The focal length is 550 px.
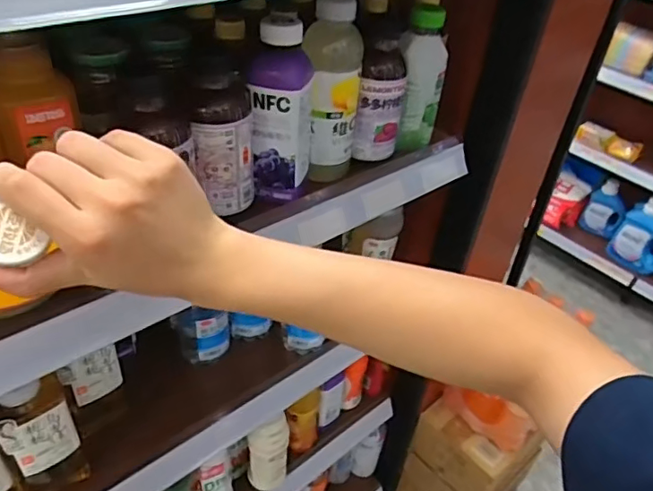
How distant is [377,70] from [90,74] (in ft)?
0.977

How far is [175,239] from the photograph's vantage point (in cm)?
29.1

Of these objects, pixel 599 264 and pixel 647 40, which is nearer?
pixel 647 40

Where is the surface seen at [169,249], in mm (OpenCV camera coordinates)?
(-83, 2, 290)

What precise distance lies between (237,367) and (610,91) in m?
1.790

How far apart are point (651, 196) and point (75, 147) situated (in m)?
2.240

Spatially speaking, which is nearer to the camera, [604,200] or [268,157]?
[268,157]

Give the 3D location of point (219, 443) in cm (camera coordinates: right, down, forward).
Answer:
(-16.6, 30.7, 85.2)

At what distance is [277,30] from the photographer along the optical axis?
0.513 m

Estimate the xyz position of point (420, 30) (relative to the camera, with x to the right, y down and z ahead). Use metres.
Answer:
(0.111, -0.253, 0.644)

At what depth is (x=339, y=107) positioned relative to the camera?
1.917ft

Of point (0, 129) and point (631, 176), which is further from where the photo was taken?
point (631, 176)

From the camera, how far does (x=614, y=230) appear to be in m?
2.335

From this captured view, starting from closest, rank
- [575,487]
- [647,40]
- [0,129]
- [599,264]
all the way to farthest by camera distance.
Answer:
[575,487], [0,129], [647,40], [599,264]

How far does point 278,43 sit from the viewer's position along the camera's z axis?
518mm

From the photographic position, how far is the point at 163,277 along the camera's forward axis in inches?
11.71

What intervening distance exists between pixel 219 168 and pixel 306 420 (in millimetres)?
636

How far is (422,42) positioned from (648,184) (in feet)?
5.646

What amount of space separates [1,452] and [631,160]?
2202mm

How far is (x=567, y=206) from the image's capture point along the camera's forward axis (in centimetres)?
240.3

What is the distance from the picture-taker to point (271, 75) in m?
0.523

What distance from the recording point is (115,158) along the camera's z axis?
0.281 metres

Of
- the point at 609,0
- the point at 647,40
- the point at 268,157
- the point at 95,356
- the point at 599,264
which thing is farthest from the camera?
the point at 599,264
